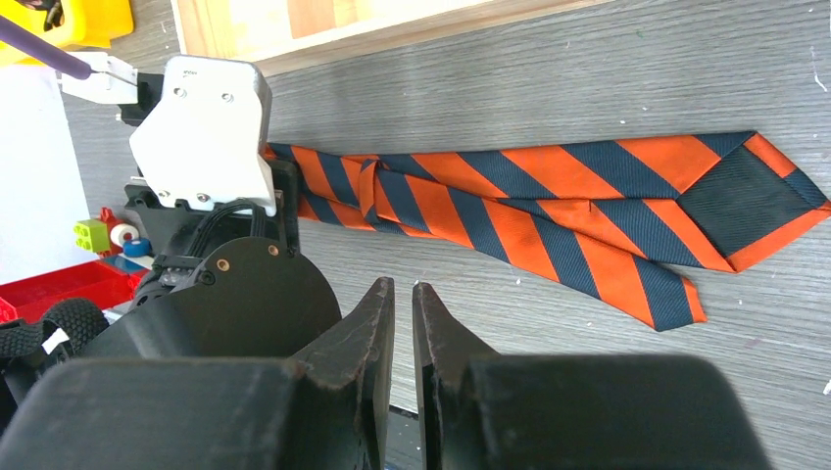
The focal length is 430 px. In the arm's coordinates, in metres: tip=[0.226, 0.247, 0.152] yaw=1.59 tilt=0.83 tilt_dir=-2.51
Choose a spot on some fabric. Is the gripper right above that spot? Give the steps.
Fabric: at (598, 210)
Spot straight below the gripper: (518, 229)
Error right in the picture ~ 0.043 m
Error up in the picture ~ 0.015 m
Picture right, in the arm's axes = (cos(yaw), sin(yaw)) = (cos(1.59), sin(1.59)) = (-0.019, 1.000)
Picture up, in the arm's axes = (-sin(yaw), cos(yaw)) = (-1.000, -0.019)
Move = error right * picture right + error up * picture up = 0.043 * (-0.019, 1.000) + 0.015 * (-1.000, -0.019) = (-0.016, 0.043) m
Goal = tip + move = (0.226, 0.247) + (-0.016, 0.043) = (0.210, 0.290) m
Distance to move = sqrt((-0.016)**2 + 0.043**2) = 0.046 m
Lined up (within 0.02 m)? 0.046 >= 0.02, so no
